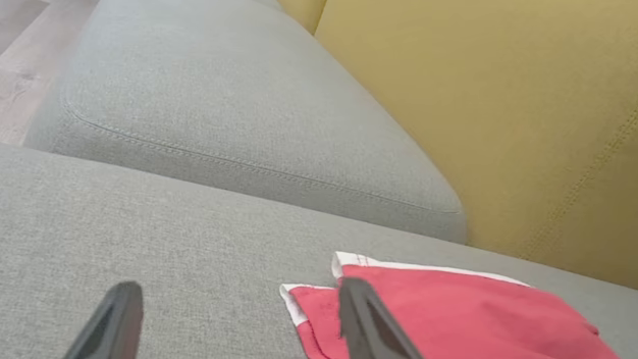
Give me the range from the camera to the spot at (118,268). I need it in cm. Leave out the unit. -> 24.5
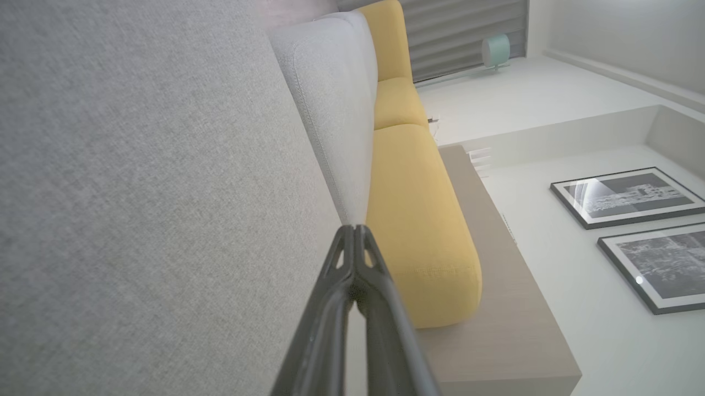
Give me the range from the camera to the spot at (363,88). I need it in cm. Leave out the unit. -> 110.7
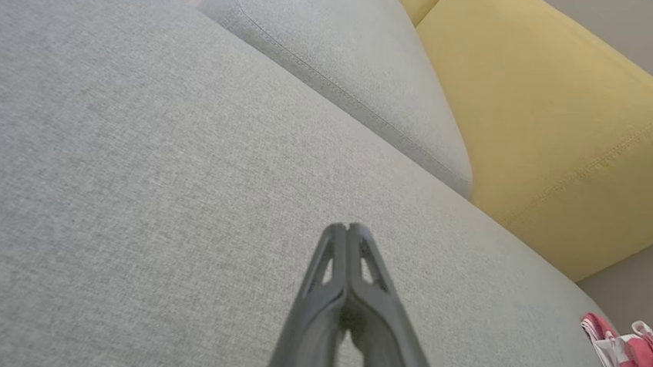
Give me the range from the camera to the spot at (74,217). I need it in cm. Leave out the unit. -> 15.7
